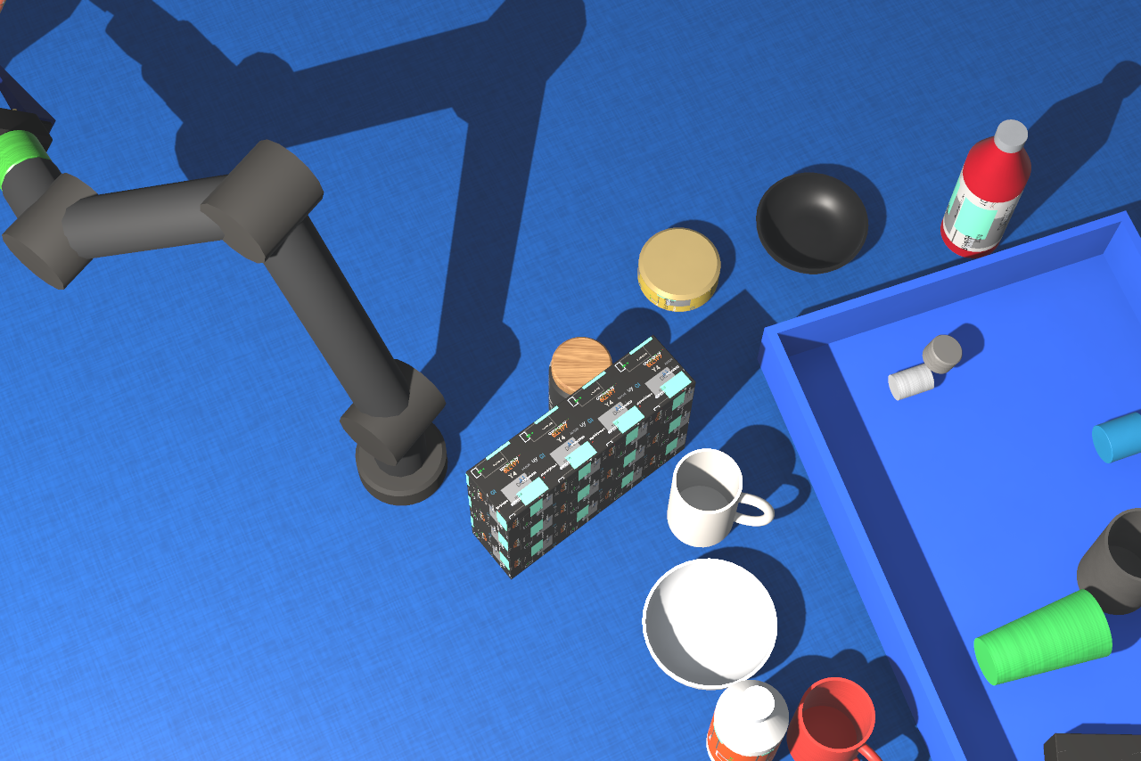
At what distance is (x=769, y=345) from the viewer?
190.6cm

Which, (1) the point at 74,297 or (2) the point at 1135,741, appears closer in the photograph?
(2) the point at 1135,741

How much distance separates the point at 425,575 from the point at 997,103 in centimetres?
81.7

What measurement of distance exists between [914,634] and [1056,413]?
28.3 cm

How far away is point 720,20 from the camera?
2.142 metres

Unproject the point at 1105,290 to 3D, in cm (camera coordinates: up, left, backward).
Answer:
(9.4, -56.1, -200.6)

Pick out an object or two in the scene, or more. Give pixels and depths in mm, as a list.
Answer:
- bottle (747, 723): 1683 mm
- bowl (710, 624): 1854 mm

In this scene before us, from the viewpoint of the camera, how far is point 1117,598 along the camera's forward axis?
1.821 m

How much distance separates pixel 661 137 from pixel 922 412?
41.5 cm

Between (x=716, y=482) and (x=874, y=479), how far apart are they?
163 millimetres

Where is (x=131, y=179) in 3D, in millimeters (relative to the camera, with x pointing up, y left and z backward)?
(216, 471, -2052)

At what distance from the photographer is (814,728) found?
71.39 inches

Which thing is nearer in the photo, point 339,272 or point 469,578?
point 339,272

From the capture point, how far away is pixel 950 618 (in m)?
1.859

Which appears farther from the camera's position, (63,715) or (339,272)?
(63,715)

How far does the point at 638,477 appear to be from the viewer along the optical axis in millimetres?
1898

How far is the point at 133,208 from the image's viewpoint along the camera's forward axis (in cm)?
158.4

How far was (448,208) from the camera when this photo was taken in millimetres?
2041
